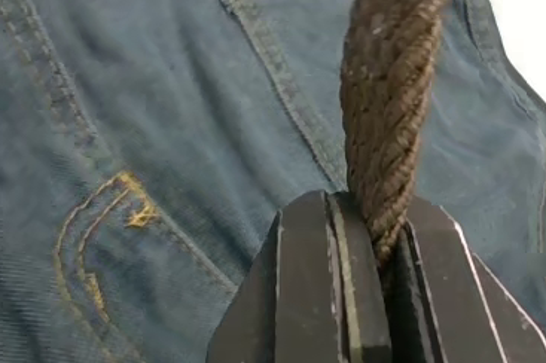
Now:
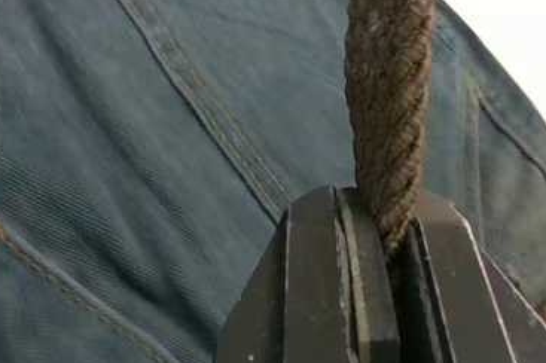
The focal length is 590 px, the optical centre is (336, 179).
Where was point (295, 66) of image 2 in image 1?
hidden
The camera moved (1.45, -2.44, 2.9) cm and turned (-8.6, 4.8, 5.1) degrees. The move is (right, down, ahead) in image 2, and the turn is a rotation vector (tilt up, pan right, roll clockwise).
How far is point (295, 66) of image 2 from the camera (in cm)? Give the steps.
Match in image 1: hidden, so can't triangulate
Estimated depth ≈ 23.3 cm
